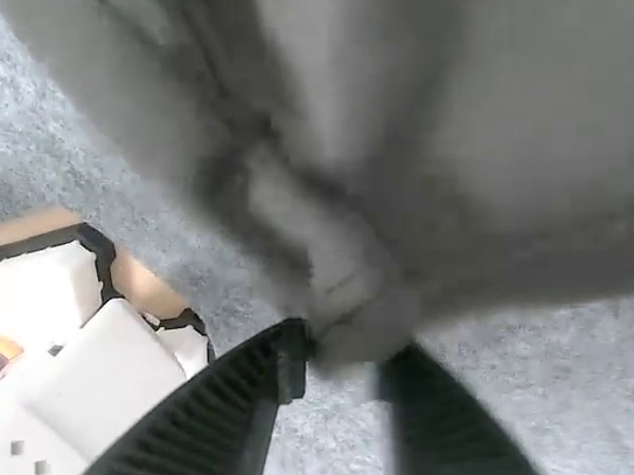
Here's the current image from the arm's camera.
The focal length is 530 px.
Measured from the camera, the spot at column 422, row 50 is 13.2 cm away.
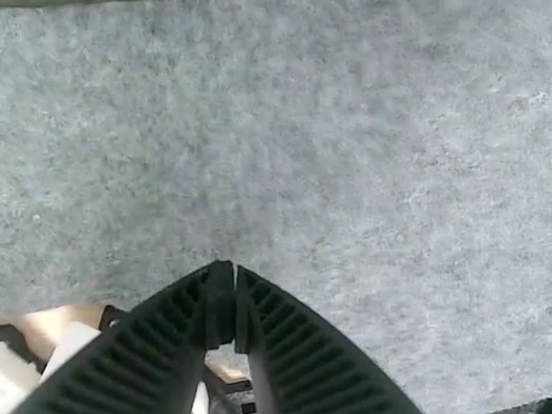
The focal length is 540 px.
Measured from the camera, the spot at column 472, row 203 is 22.8 cm away.
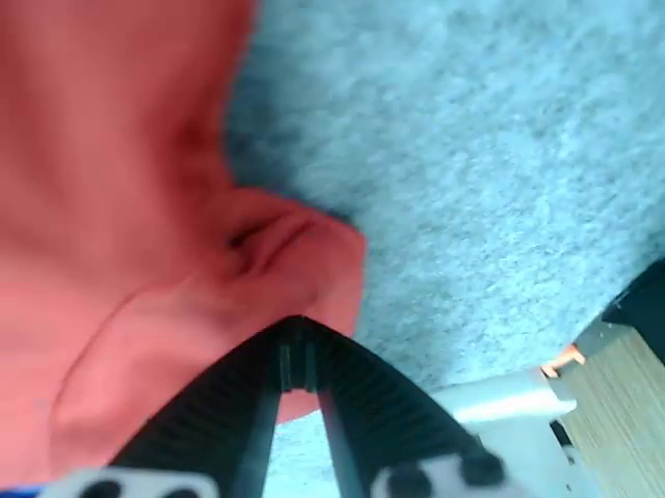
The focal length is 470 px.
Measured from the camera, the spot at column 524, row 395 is 20.6 cm away.
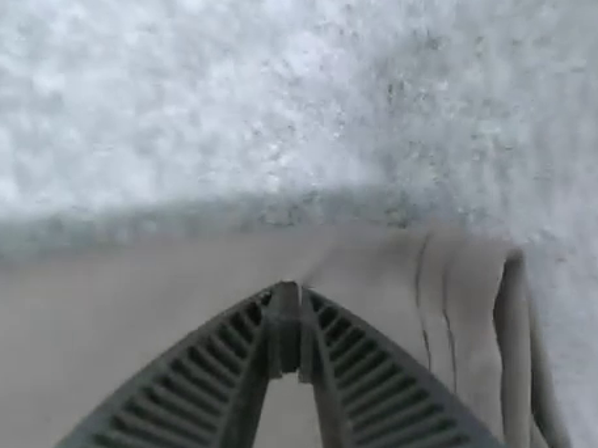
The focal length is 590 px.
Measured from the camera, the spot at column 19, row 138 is 17.2 cm away.
